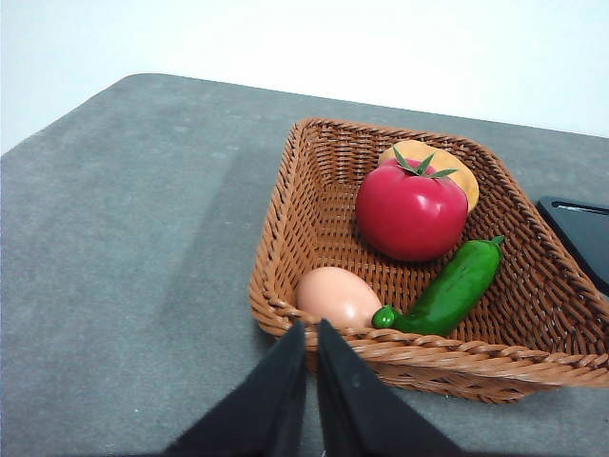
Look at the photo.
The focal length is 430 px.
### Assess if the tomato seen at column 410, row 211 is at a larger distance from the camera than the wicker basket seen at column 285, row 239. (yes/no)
yes

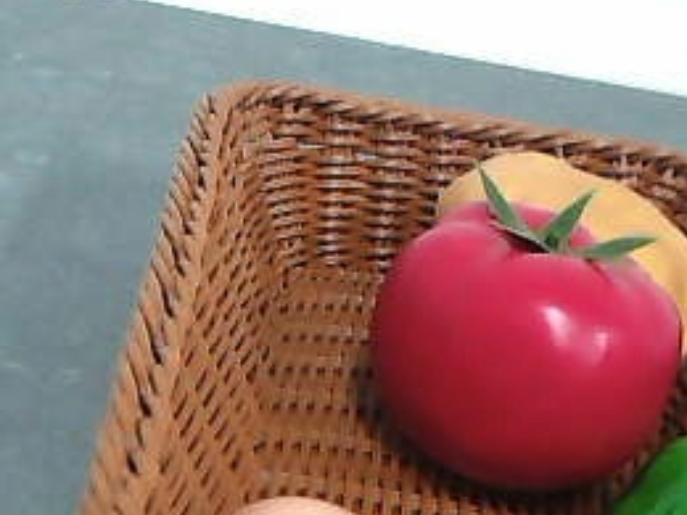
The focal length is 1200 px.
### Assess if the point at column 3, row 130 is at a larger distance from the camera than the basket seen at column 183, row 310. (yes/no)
yes

